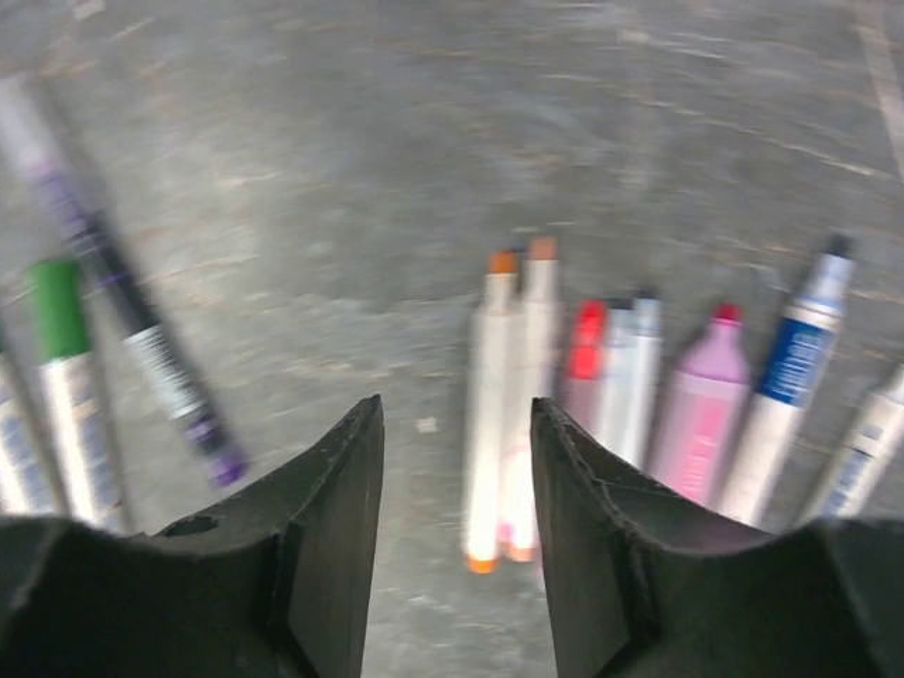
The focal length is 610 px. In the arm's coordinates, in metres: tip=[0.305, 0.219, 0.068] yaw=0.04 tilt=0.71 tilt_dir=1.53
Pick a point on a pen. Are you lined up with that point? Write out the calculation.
Pen: at (3, 106)
Where the gripper would land if it went straight down: (447, 358)
Error right in the image ≈ -0.134 m
Error up in the image ≈ 0.081 m
Image right, in the arm's axes = (cos(yaw), sin(yaw)) = (cos(0.04), sin(0.04)) = (0.999, 0.040)
Image up, in the arm's axes = (-sin(yaw), cos(yaw)) = (-0.040, 0.999)
Move = error right × image right + error up × image up = -0.134 × (0.999, 0.040) + 0.081 × (-0.040, 0.999) = (-0.137, 0.076) m
New position = tip + move = (0.305, 0.219) + (-0.137, 0.076) = (0.168, 0.295) m
Length of the move = √((-0.137)² + 0.076²) = 0.157 m
Lined up (within 0.02 m)? 0.157 ≥ 0.02, so no
